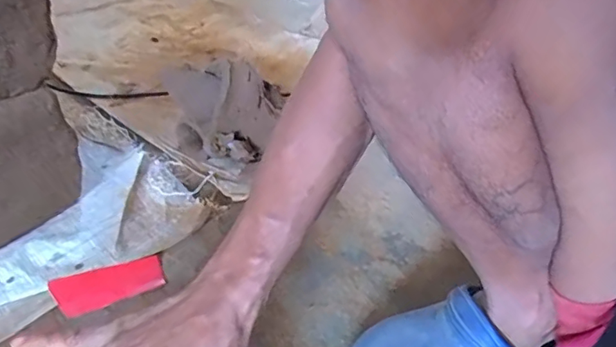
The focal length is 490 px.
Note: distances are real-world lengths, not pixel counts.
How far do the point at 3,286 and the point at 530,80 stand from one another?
21.47 inches

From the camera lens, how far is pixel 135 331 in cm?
36.7

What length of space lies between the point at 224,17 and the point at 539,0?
39.23 inches

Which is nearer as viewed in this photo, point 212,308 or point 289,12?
point 212,308

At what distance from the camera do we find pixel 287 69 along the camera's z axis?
2.984 feet

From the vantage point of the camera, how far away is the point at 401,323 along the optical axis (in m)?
0.481

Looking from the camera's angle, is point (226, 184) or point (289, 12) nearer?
point (226, 184)

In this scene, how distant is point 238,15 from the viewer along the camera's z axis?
1.121m

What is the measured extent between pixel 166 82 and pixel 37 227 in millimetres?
367

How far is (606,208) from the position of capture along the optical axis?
28.3 cm

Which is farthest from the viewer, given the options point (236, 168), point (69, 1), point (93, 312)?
point (69, 1)

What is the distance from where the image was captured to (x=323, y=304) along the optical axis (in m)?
0.552

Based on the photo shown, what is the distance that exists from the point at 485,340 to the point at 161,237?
381 mm

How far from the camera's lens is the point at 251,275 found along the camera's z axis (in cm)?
37.6

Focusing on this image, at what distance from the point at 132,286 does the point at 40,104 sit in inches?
8.53

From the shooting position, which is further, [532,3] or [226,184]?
[226,184]

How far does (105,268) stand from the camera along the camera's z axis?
1.843 feet

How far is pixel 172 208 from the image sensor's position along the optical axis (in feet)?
2.090

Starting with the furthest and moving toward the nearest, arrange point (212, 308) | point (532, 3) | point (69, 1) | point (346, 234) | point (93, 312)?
point (69, 1) → point (346, 234) → point (93, 312) → point (212, 308) → point (532, 3)

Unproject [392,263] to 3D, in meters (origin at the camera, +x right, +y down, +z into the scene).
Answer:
(0.107, 0.113, 0.608)

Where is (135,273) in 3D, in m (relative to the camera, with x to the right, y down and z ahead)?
(-0.193, 0.113, 0.565)

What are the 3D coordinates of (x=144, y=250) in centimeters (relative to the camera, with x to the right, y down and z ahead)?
(-18.9, 9.0, 58.4)
